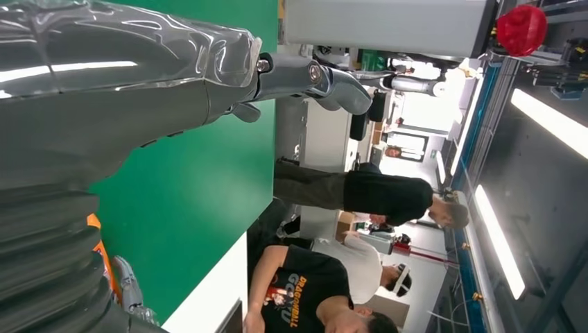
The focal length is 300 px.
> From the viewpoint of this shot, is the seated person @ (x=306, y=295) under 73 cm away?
no
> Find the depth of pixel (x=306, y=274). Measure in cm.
147 cm
